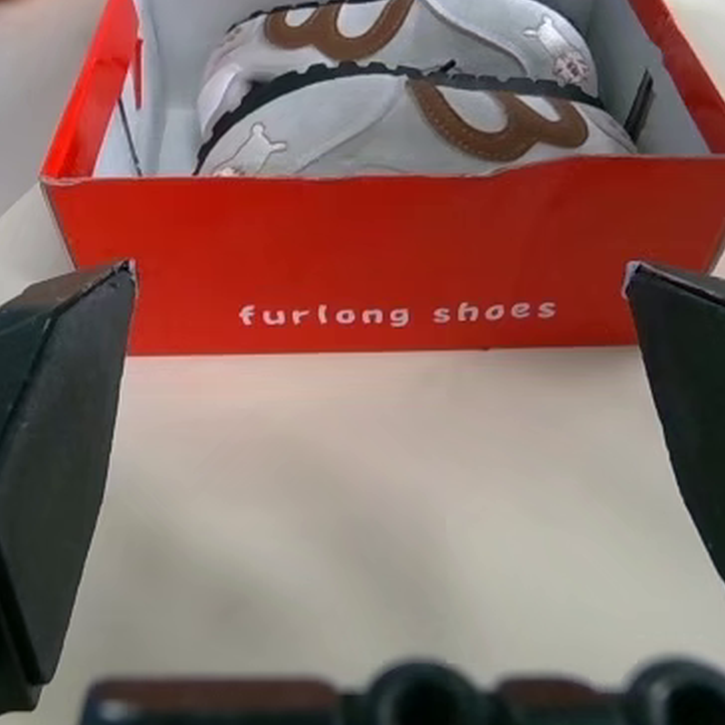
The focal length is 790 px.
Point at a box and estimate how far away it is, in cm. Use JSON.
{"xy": [484, 289], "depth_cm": 23.3}
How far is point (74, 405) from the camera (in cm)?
7.7
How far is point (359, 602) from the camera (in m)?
0.20
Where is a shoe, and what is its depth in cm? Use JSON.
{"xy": [471, 28], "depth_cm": 28.7}
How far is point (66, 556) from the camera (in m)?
0.07
